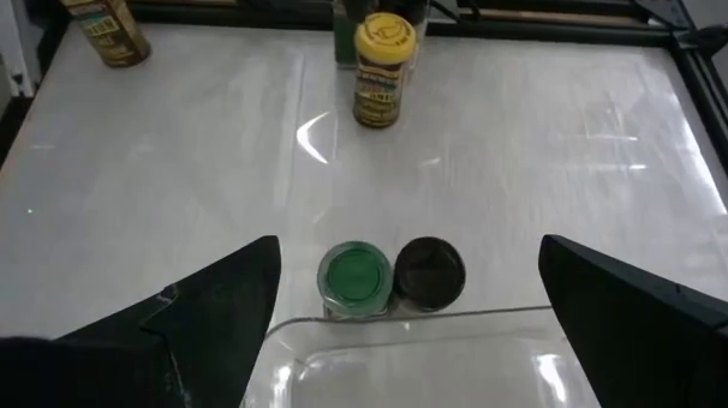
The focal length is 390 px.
up/down move to align with the yellow-lidded spice jar at x=386, y=36 (tool frame)	Up 2.4 inches
the yellow-lidded spice jar at x=386, y=36 offset left or right of the fingertips	Left 0.3 inches
the yellow-lidded spice jar at x=386, y=36 ahead of fingertips along the approach axis	9.5 inches
